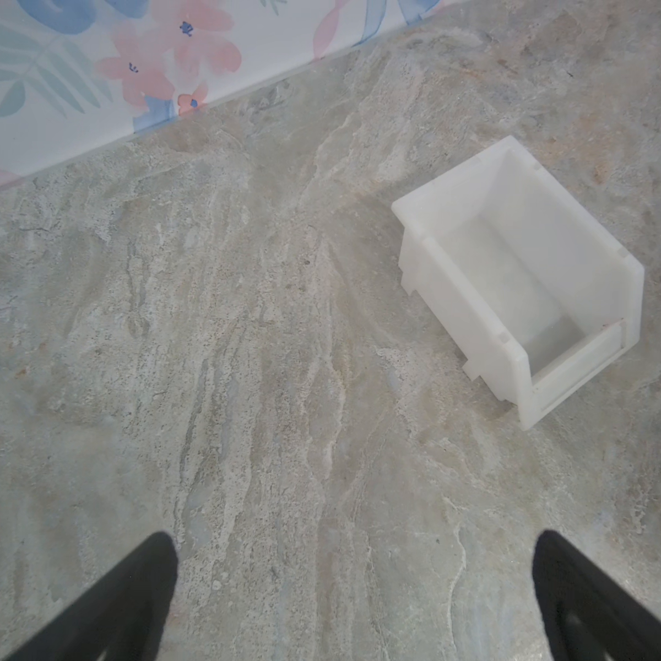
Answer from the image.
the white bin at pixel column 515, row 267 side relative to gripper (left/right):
right
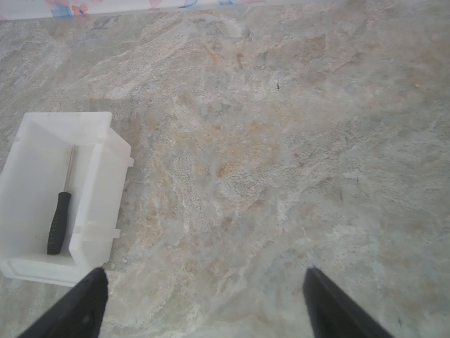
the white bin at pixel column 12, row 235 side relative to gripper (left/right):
left
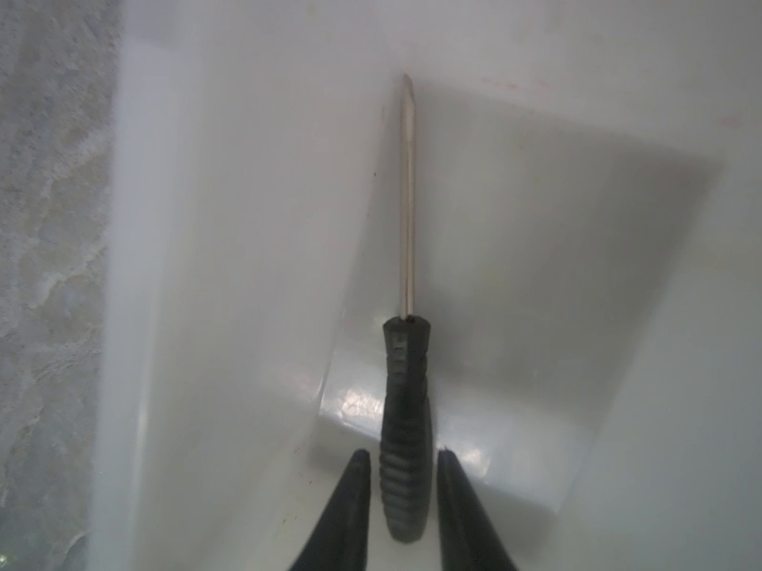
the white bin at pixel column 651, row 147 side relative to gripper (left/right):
right
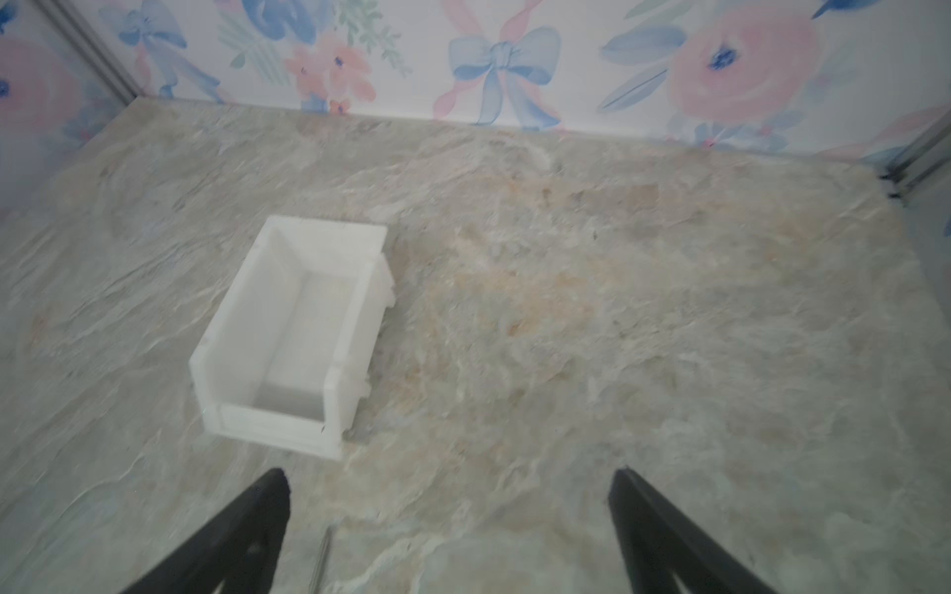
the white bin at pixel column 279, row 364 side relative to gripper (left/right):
left
